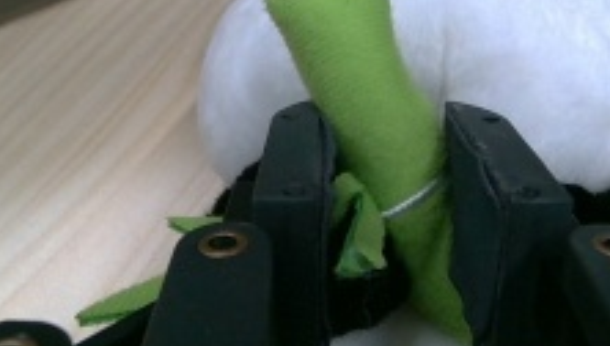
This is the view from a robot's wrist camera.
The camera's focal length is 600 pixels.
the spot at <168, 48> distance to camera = 24.4 cm
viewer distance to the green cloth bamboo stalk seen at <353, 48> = 8.9 cm
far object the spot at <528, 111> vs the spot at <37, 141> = the spot at <37, 141>
